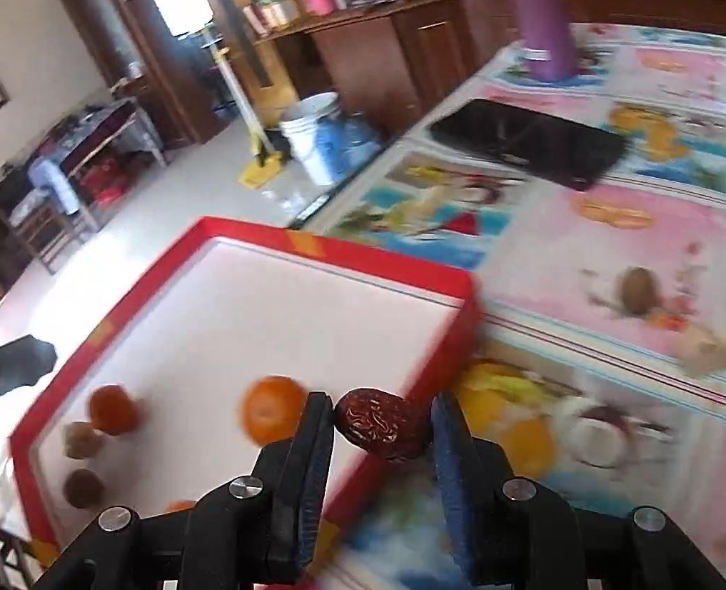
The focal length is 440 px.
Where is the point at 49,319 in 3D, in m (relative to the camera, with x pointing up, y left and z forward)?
(-0.159, 2.001, 2.280)

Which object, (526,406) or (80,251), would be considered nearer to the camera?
(526,406)

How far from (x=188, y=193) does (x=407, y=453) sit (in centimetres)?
292.2

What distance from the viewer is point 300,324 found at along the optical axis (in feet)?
0.84

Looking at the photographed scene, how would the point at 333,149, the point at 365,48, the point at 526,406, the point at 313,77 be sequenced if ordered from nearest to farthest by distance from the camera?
the point at 526,406
the point at 365,48
the point at 333,149
the point at 313,77

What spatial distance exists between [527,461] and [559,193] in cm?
19.2

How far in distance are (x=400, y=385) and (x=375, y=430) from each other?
0.09 meters

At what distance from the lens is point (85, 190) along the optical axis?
10.822ft

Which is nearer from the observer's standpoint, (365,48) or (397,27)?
(397,27)

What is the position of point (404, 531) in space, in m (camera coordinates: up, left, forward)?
(-0.099, -0.017, 0.165)

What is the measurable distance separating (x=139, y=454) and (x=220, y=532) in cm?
20.3

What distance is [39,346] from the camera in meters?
0.18

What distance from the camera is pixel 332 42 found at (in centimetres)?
147.5

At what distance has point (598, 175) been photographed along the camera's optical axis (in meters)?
0.27

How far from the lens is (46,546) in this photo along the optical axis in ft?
0.58

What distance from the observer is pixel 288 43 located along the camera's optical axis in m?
1.84

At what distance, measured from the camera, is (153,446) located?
22.8cm

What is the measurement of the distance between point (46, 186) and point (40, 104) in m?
1.59

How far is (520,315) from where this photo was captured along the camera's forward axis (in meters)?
0.23

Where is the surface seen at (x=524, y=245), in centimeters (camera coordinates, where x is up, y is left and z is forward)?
(3.1, -10.0, 25.9)

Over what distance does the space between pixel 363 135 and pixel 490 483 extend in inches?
63.47

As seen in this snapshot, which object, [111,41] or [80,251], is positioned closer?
[80,251]

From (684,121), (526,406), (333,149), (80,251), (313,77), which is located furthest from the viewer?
(80,251)
